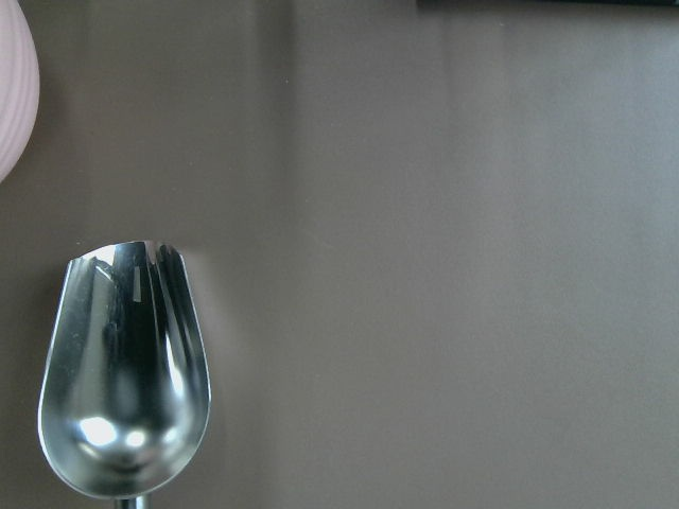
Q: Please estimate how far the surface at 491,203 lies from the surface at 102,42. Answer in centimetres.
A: 27.6 centimetres.
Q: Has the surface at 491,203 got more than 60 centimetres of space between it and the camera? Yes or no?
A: No.
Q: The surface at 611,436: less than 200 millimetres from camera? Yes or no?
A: No.
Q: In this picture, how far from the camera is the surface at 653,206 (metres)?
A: 0.323 metres.
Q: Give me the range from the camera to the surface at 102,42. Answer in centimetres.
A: 32.0 centimetres.
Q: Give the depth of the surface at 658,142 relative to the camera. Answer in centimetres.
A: 32.4 centimetres.
